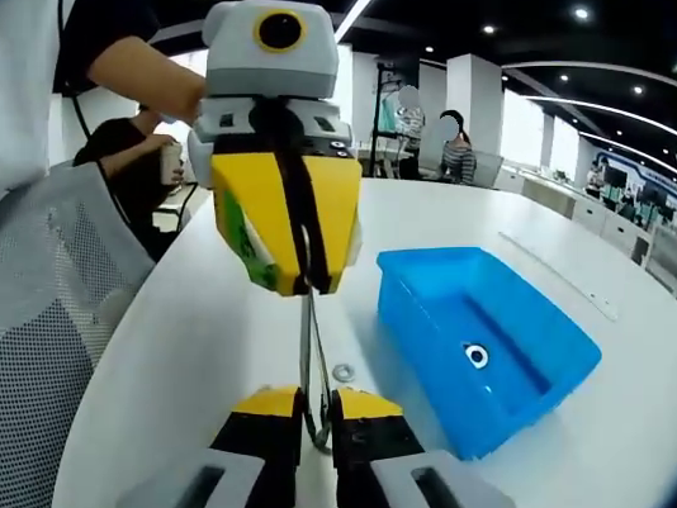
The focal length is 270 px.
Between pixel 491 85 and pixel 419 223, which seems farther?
pixel 491 85

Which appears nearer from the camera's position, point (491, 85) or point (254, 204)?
point (254, 204)

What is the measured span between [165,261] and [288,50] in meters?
0.284

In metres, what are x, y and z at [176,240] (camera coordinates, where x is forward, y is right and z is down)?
(0.347, -0.239, -0.024)

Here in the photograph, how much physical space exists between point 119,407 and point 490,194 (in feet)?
3.493

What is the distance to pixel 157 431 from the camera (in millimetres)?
104

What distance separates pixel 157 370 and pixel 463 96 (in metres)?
4.724

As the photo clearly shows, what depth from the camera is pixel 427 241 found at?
0.388 m

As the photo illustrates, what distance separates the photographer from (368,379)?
0.163 metres

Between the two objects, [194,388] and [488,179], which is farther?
[488,179]

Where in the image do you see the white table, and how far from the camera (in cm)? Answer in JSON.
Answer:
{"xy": [204, 376], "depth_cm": 15.0}

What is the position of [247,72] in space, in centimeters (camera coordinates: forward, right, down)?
(11.7, -4.8, -10.2)

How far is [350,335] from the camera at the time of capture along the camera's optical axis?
202mm

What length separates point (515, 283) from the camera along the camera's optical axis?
199mm

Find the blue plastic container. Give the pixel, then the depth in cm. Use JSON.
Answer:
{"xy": [421, 364], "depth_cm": 16.0}

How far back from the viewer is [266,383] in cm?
15.4

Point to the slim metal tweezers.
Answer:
[309, 350]

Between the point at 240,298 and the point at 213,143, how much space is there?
0.173 metres

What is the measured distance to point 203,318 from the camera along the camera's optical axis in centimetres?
20.3

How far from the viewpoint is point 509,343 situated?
18.9 cm
